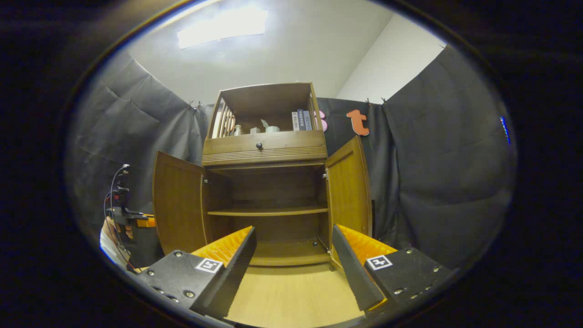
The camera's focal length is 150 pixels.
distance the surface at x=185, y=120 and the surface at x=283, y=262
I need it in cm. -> About 123.0 cm.
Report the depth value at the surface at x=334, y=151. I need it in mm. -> About 1043 mm.
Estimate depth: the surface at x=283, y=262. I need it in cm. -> About 51.8 cm.
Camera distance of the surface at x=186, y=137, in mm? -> About 831 mm.
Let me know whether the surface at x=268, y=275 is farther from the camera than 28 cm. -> Yes.
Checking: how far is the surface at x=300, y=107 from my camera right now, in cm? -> About 94.4 cm.
